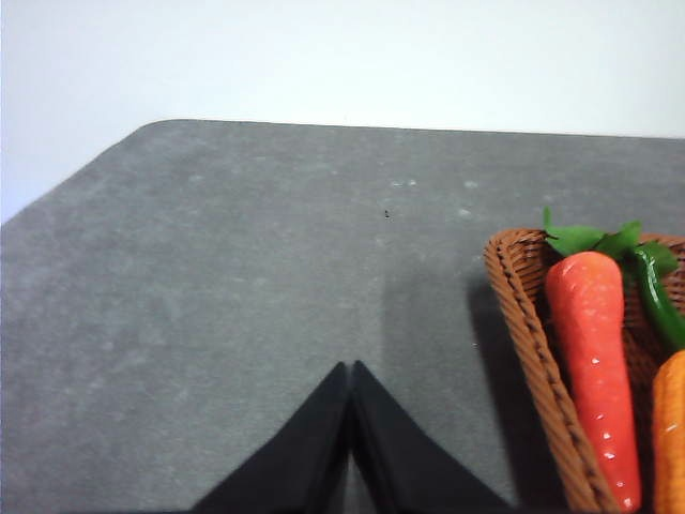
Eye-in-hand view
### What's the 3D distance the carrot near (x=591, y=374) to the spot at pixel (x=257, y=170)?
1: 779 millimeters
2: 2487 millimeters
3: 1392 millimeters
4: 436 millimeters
4: 436 millimeters

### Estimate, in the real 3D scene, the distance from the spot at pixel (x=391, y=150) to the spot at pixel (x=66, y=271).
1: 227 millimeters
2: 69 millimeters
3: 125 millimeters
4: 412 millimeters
4: 412 millimeters

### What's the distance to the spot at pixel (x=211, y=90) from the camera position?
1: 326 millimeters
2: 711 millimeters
2: 711 millimeters

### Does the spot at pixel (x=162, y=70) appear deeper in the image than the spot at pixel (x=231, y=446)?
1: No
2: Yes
2: Yes

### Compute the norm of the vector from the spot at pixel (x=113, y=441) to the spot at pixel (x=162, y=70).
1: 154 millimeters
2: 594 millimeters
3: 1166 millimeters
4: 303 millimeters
2: 594 millimeters

